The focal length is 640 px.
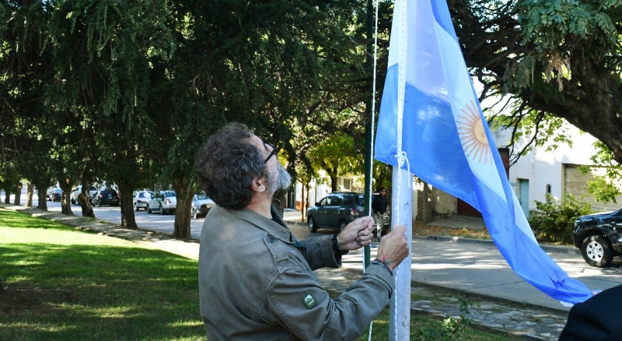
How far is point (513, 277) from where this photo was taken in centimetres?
1378

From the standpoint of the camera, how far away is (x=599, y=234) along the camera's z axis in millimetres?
15445

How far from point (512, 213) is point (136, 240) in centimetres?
2076

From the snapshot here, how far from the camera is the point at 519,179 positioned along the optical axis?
2961 centimetres

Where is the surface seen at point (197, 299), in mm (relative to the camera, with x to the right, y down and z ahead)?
(-1758, 1986, 9914)

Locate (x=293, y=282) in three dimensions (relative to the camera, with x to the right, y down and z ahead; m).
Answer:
(-0.07, 0.42, 2.44)

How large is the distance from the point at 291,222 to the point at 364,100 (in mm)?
21845

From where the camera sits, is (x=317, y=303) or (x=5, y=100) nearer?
(x=317, y=303)

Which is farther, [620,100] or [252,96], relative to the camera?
[620,100]

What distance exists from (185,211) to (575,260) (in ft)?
42.8

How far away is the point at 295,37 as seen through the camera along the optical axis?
315 inches

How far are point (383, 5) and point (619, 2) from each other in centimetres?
429

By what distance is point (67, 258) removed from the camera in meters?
14.5

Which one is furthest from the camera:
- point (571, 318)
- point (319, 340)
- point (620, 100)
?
point (620, 100)

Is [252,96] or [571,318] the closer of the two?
[571,318]

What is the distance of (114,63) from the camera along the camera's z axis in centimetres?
682

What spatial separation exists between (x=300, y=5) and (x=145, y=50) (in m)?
2.10

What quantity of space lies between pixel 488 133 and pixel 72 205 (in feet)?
190

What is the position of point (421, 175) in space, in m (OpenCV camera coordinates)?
(0.67, 0.03, 3.89)

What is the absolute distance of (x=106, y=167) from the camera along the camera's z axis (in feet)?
30.1

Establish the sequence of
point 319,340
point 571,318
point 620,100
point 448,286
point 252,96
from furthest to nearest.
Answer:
point 448,286, point 620,100, point 252,96, point 319,340, point 571,318

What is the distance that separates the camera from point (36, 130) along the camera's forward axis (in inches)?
355

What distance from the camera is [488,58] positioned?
11.1 m
